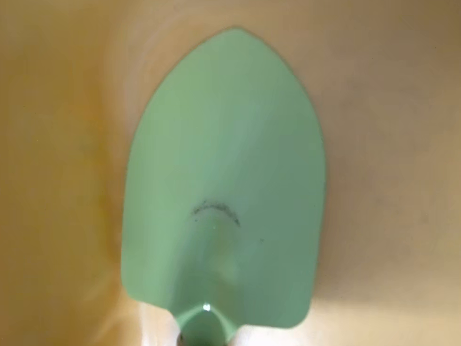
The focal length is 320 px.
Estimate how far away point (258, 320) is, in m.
0.11
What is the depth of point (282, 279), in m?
0.11
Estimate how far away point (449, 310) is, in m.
0.11
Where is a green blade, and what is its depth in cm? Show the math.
Location: (226, 159)
Endpoints: (126, 180), (323, 199)
Size in the image = sqrt((323 - 126)^2 + (199 - 180)^2) = 198 px
True size: about 6.9 cm
Depth = focal length * true size / size in the image = 320 * 6.9 / 198 = 11.2 cm
